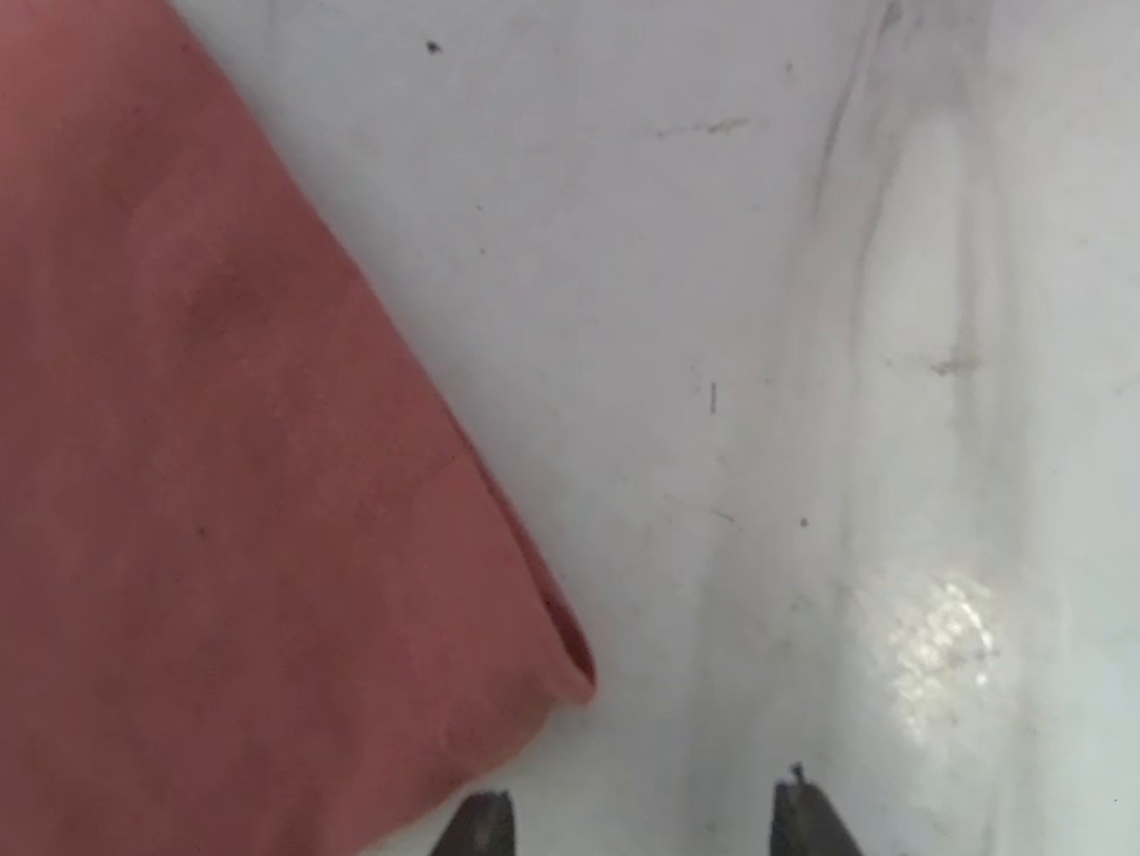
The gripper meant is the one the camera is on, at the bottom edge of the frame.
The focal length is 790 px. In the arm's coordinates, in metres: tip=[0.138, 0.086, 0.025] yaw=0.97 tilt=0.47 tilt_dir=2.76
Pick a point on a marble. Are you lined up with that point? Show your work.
Marble: pixel (1031, 159)
Spot straight below the gripper: (659, 751)
Error right in the picture ≈ 0.052 m
Error up in the picture ≈ 0.081 m
Picture right, in the arm's axes = (cos(yaw), sin(yaw)) = (cos(0.97), sin(0.97)) = (0.565, 0.825)
Picture up, in the arm's axes = (-sin(yaw), cos(yaw)) = (-0.825, 0.565)
Move = error right * picture right + error up * picture up = 0.052 * (0.565, 0.825) + 0.081 * (-0.825, 0.565) = (-0.037, 0.089) m
Target = tip + move = (0.138, 0.086) + (-0.037, 0.089) = (0.101, 0.175) m
Length of the move = sqrt((-0.037)^2 + 0.089^2) = 0.096 m
Lined up (within 0.02 m)? 0.096 >= 0.02, so no
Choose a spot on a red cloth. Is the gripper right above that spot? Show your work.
Red cloth: pixel (40, 593)
Spot straight below the gripper: (659, 751)
Error right in the picture ≈ -0.096 m
Error up in the picture ≈ 0.019 m
Picture right, in the arm's axes = (cos(yaw), sin(yaw)) = (cos(0.97), sin(0.97)) = (0.565, 0.825)
Picture up, in the arm's axes = (-sin(yaw), cos(yaw)) = (-0.825, 0.565)
Move = error right * picture right + error up * picture up = -0.096 * (0.565, 0.825) + 0.019 * (-0.825, 0.565) = (-0.070, -0.068) m
Target = tip + move = (0.138, 0.086) + (-0.070, -0.068) = (0.068, 0.018) m
Length of the move = sqrt((-0.070)^2 + (-0.068)^2) = 0.098 m
Lined up (within 0.02 m)? 0.098 >= 0.02, so no
